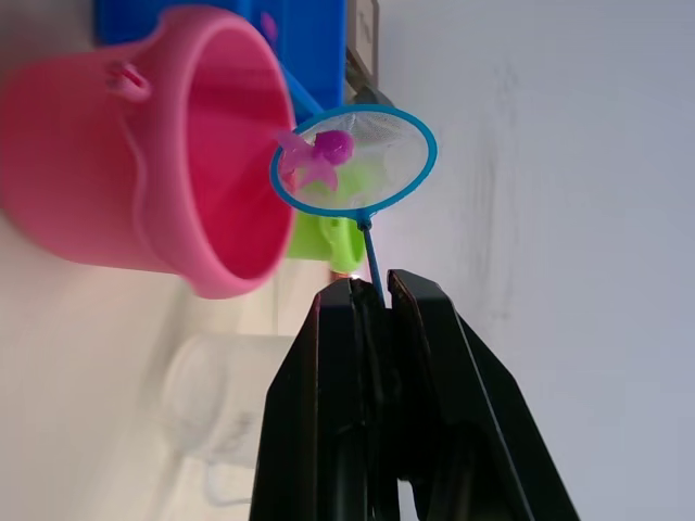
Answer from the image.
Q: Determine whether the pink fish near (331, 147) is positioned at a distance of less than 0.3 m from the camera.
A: Yes
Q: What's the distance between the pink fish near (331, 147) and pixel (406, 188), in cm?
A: About 3.8 cm apart.
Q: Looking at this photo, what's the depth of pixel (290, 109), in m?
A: Around 0.215 m.
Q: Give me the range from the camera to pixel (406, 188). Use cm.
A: Its depth is about 19.1 cm.
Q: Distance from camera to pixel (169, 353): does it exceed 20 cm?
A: Yes
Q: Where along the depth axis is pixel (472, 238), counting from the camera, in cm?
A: It's about 75.0 cm away.
